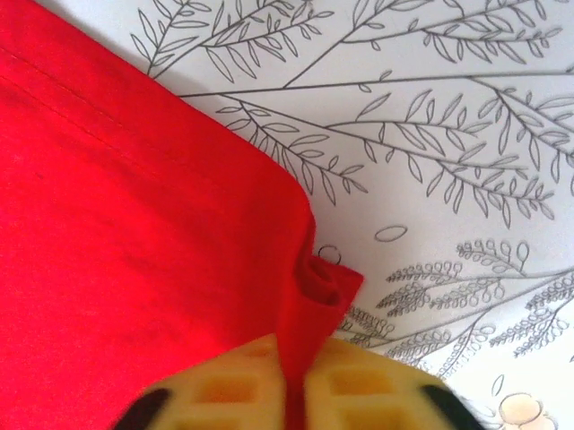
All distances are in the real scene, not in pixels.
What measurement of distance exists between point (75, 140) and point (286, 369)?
0.251 feet

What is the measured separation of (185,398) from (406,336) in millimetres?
59

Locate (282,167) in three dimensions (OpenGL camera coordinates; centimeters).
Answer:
(-0.2, 1.2, -8.7)

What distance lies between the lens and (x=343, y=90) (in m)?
0.082

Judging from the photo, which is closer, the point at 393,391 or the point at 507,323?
the point at 393,391

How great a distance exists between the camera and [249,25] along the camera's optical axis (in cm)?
8.1

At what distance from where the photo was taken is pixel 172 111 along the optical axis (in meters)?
0.086

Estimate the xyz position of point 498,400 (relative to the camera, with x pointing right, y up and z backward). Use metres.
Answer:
(0.057, -0.051, -0.094)

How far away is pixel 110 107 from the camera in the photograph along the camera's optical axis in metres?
0.087

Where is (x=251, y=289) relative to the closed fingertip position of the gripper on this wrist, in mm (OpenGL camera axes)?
(-11, 16, 0)

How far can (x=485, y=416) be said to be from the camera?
0.095 metres

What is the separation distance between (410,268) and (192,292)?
0.191 feet

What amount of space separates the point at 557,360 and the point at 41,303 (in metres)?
0.144

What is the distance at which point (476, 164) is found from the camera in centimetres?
8.2

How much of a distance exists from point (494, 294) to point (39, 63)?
0.128 metres

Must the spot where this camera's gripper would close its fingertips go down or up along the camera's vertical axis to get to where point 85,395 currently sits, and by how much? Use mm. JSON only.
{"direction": "down", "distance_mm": 21}

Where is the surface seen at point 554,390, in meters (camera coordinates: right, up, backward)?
(0.070, -0.046, -0.091)

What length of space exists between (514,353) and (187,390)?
0.082 meters

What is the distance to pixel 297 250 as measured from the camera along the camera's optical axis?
87 mm

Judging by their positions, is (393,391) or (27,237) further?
(27,237)

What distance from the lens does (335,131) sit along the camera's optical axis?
84mm

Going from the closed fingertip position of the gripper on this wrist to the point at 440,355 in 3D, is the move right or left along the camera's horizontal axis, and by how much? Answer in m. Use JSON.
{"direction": "right", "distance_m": 0.039}

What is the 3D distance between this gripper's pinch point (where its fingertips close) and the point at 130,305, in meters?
0.048

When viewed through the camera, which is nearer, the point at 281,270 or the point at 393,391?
the point at 393,391

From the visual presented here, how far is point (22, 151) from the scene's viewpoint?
91mm
